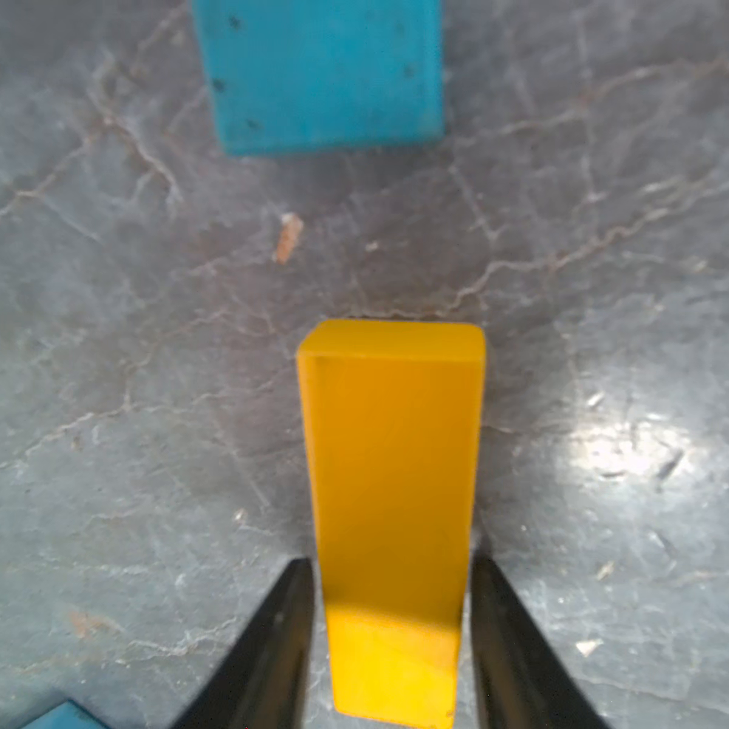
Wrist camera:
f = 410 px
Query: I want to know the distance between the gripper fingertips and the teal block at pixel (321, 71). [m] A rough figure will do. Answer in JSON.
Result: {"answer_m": 0.09}
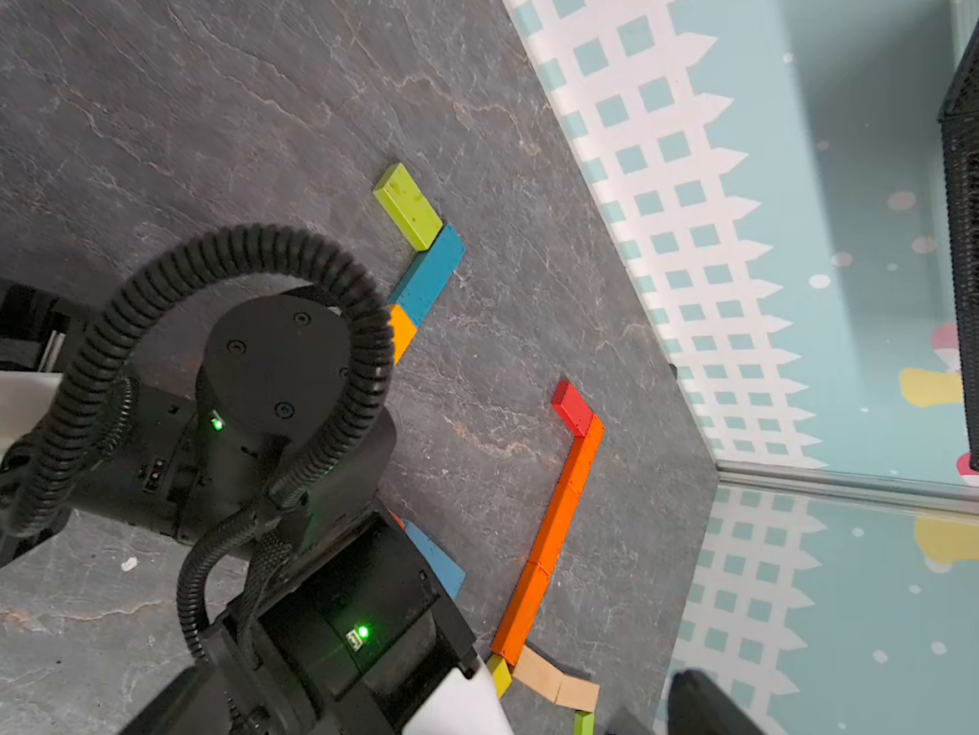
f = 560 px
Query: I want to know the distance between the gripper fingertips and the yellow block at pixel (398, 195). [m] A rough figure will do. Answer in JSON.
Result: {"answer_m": 0.39}
